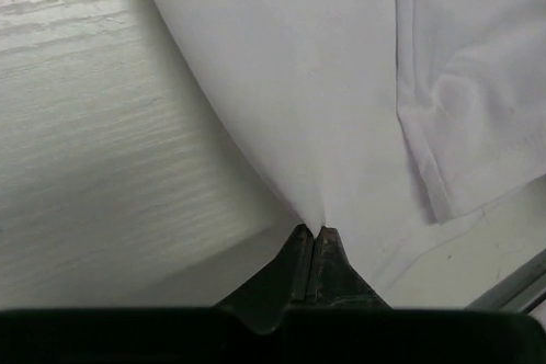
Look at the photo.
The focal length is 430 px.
[request] how far forward must the claw go to be level with the white t-shirt at [319, 53]
Report lengths in centimeters. Return JSON.
[reply] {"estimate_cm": 6.2}
[request] does the gripper's pointing line pass within 2 centimetres of the white t-shirt at [319, 53]
Return JSON.
[reply] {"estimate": false}
